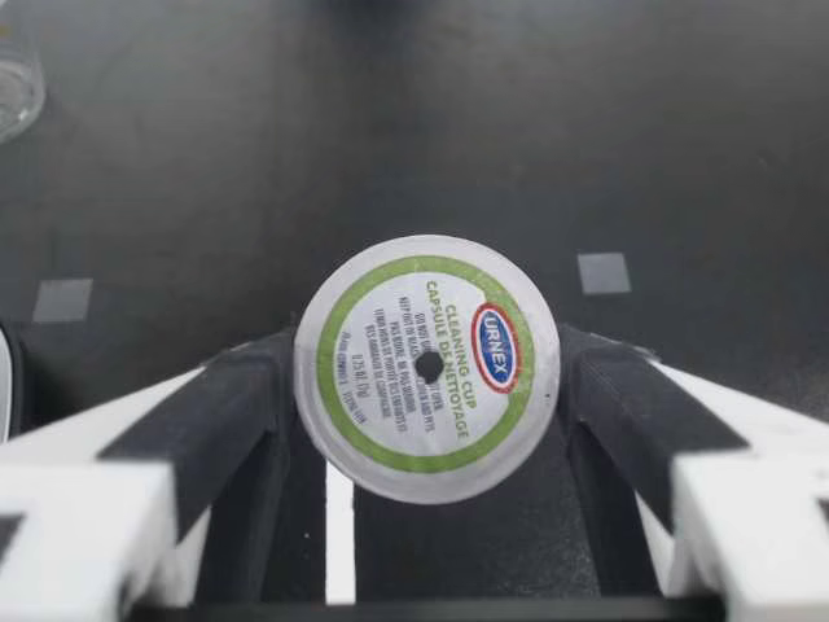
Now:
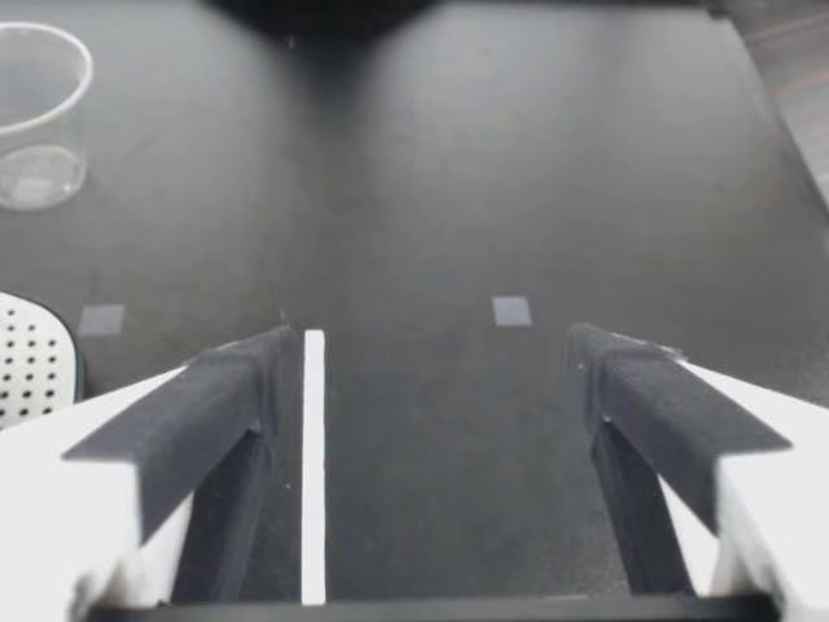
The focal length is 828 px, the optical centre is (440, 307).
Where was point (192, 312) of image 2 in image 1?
[178, 288]
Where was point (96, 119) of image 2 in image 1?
[59, 24]
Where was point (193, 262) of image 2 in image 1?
[181, 216]
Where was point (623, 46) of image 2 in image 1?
out of view
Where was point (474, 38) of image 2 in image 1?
out of view
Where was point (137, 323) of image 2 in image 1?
[108, 304]
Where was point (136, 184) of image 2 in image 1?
[109, 111]
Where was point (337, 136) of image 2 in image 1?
[368, 35]
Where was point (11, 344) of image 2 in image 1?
out of view
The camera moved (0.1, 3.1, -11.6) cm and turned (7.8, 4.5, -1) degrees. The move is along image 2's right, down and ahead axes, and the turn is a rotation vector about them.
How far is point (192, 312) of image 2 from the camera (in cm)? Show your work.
In image 1: (178, 288)
Lens distortion: small
Corrected for the turn = (178, 288) rotated by (-7.8, -4.5, 1) degrees = (102, 397)
Disparity in x = 102 - 192 = -90 px
Pixels from centre = 102 - 440 = -338 px
Depth = (focal length * move right - pixels from centre * move ahead) / disparity = (828 * 0.1 - (-338) * (-11.6)) / (-90) = (82.8 - 3920.8) / (-90) = -3838 / (-90) = 42.6 cm
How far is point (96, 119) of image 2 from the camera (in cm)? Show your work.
In image 1: (59, 24)
Lens distortion: small
Corrected for the turn = (59, 24) rotated by (-7.8, -4.5, 1) degrees = (-3, 129)
Disparity in x = -3 - 96 = -99 px
Pixels from centre = -3 - 440 = -443 px
Depth = (focal length * move right - pixels from centre * move ahead) / disparity = (828 * 0.1 - (-443) * (-11.6)) / (-99) = (82.8 - 5138.8) / (-99) = -5056 / (-99) = 51.1 cm
